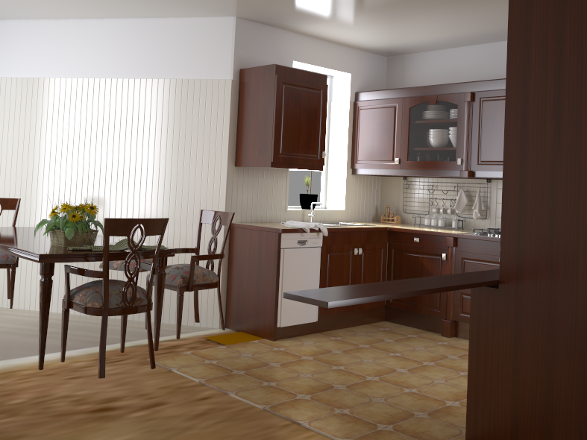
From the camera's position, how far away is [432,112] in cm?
546

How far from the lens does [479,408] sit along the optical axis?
264 cm

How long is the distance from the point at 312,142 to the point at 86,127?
6.23 ft

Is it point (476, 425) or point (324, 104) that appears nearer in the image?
point (476, 425)

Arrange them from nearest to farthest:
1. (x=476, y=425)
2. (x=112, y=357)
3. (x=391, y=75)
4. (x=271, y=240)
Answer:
(x=476, y=425), (x=112, y=357), (x=271, y=240), (x=391, y=75)

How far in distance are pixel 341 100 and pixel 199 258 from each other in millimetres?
2728

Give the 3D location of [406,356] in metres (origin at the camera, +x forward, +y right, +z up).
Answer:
(4.55, 0.77, -0.93)

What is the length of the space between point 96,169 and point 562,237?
4081mm

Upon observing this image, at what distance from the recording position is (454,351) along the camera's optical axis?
475 cm

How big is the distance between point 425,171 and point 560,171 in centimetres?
318

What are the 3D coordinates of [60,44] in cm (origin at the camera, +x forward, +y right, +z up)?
(555, -197, 148)

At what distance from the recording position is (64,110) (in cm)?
555

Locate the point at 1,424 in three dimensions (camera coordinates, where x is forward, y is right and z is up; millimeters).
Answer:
(3137, -1312, -916)

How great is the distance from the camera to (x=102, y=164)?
17.9ft

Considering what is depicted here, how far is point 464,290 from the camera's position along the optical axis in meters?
5.11

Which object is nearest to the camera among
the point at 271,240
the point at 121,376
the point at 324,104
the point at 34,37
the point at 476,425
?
the point at 476,425

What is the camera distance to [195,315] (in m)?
4.45

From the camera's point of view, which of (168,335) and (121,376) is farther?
(168,335)

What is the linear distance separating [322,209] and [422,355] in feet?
5.92

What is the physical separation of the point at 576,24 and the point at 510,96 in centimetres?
36

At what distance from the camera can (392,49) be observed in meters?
6.03

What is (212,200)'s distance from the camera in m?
5.23
